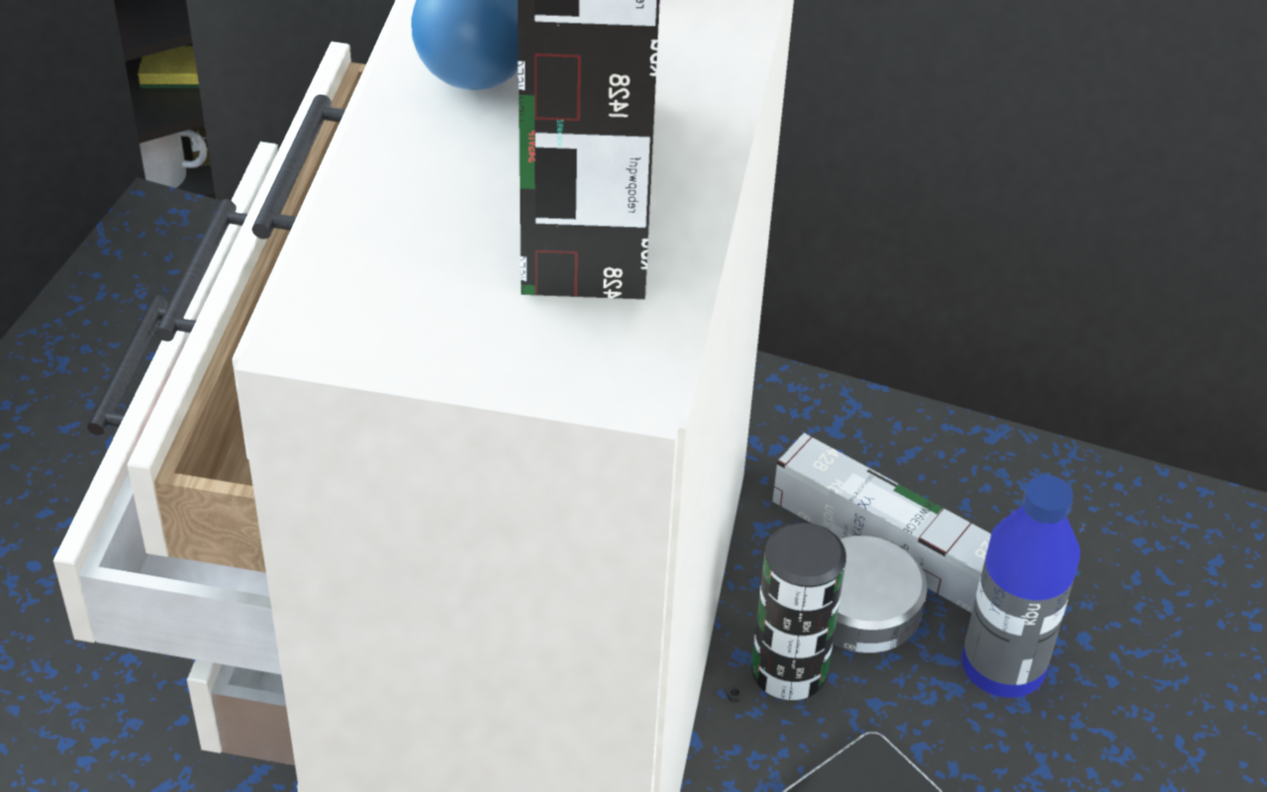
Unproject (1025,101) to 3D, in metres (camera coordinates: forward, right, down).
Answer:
(1.589, 0.300, -0.225)

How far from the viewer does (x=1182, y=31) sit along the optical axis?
1.500 m

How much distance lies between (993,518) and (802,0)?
0.421m

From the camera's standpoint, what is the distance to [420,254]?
3.375 ft

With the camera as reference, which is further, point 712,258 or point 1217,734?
point 1217,734

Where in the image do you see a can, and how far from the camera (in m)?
[878, 596], 1.452 m

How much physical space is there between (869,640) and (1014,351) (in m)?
0.415

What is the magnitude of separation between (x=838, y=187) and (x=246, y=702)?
0.725 metres

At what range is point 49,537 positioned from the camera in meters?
1.510

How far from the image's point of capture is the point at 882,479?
1512 millimetres

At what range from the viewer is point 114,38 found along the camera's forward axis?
66.44 inches

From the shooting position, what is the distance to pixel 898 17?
1.578 m

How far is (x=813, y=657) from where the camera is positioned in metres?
1.394

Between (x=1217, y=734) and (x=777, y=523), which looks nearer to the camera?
(x=1217, y=734)

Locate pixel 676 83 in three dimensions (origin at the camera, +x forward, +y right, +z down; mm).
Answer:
(1131, 23, -170)

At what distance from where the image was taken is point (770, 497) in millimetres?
1559

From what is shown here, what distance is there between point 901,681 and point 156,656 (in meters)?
0.516

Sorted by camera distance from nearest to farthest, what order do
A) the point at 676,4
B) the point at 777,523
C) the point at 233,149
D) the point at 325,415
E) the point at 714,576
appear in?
the point at 325,415 → the point at 676,4 → the point at 714,576 → the point at 777,523 → the point at 233,149
